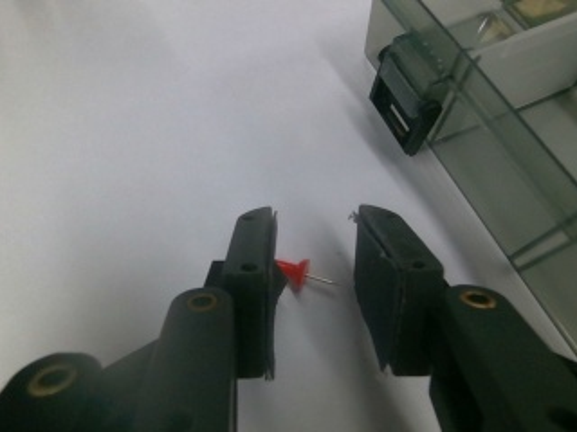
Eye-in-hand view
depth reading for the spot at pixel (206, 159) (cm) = 13.9
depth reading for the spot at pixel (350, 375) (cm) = 10.9
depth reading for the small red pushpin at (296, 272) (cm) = 11.9
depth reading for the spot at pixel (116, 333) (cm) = 11.7
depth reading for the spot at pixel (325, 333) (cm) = 11.4
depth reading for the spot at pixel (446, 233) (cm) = 12.5
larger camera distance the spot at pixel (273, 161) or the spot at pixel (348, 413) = spot at pixel (273, 161)
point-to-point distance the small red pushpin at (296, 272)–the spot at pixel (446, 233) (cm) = 4.9
